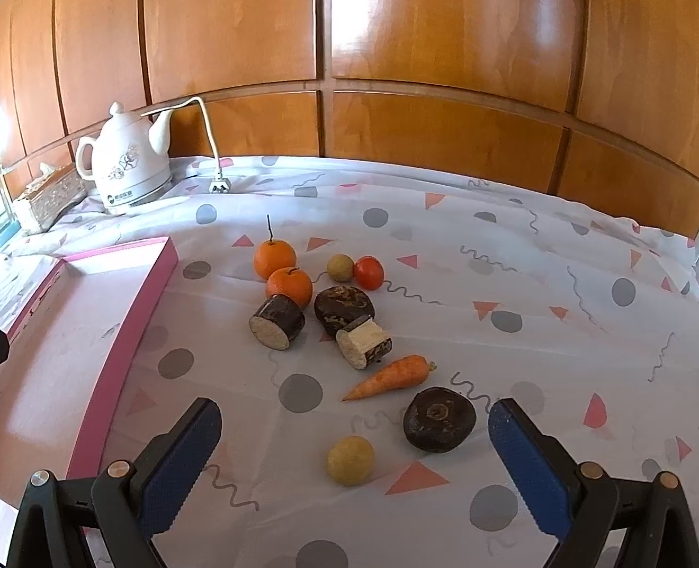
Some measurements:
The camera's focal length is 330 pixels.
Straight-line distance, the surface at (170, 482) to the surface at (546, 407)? about 238 millimetres
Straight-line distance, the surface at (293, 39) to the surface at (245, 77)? about 104 millimetres
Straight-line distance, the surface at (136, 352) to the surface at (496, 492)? about 285 millimetres
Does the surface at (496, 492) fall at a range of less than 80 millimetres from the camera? nope
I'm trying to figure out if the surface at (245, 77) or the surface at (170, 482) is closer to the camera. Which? the surface at (170, 482)
